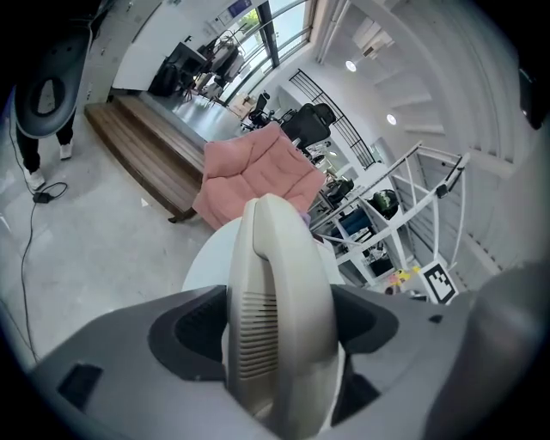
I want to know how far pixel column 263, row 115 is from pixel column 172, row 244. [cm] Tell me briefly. Pixel column 172, row 244 lies at a distance from pixel column 263, row 115 of about 358.8 centimetres.
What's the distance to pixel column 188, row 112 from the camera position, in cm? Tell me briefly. Seen from the camera, pixel column 188, row 112 lies at a depth of 163.2 centimetres.
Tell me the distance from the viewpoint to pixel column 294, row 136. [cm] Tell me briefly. Along the camera's viewing axis, pixel column 294, row 136 is 139.5 centimetres out.
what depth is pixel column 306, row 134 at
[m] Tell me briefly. From the viewpoint of this photo, pixel column 306, row 134 is 1.373 metres away.
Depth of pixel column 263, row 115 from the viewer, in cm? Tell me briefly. The distance from the camera to pixel column 263, row 115 is 280.6 centimetres.
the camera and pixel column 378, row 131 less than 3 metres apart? No.
